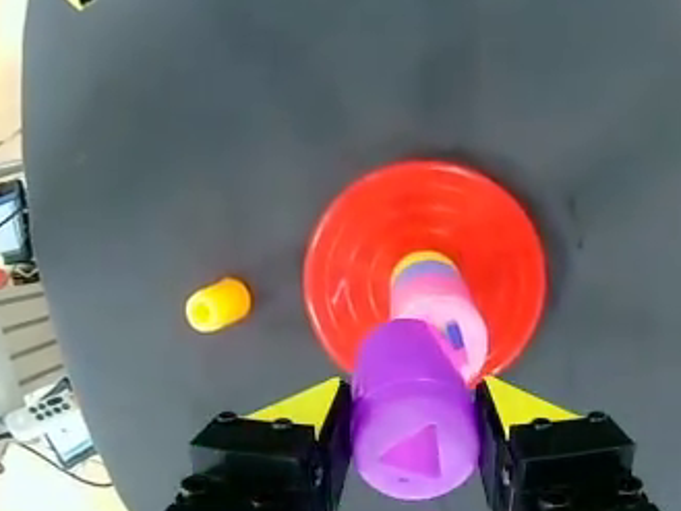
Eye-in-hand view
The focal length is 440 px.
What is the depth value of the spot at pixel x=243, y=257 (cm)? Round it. 33 cm.
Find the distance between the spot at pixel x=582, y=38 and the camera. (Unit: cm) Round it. 27 cm.
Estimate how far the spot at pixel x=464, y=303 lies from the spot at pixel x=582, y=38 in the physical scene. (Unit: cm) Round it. 26 cm.
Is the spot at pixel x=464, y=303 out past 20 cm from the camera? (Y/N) N.
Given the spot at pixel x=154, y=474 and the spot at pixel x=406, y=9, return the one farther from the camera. The spot at pixel x=154, y=474.
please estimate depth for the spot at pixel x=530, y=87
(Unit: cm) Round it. 28 cm.
